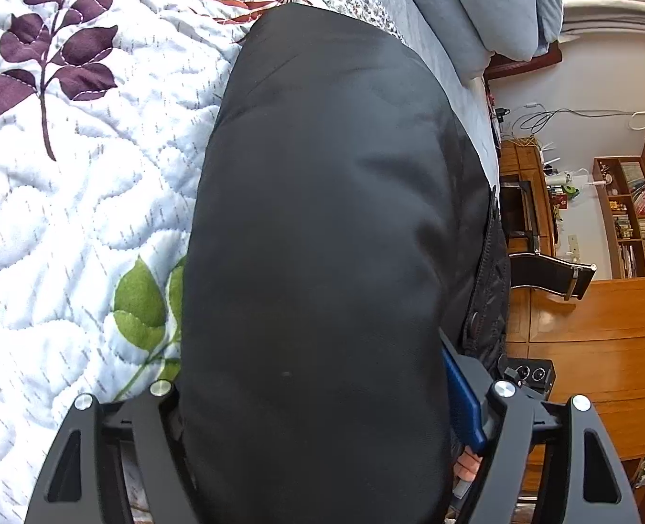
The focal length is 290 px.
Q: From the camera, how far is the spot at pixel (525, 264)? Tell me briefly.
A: The depth of the spot at pixel (525, 264) is 118 cm.
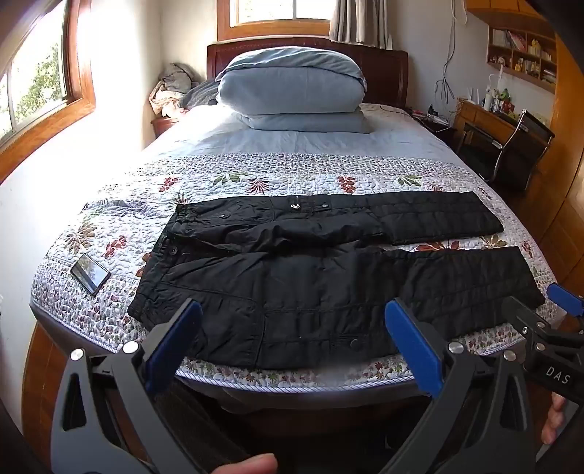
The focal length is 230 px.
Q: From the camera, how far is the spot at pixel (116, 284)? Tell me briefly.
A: The depth of the spot at pixel (116, 284) is 37 cm.
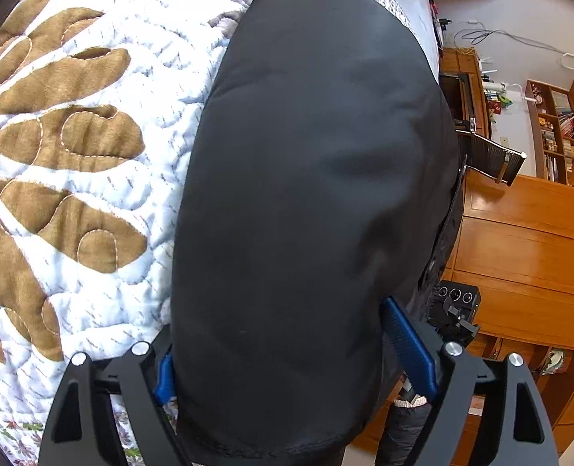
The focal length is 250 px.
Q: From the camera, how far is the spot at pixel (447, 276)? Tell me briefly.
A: The depth of the spot at pixel (447, 276) is 139 cm.
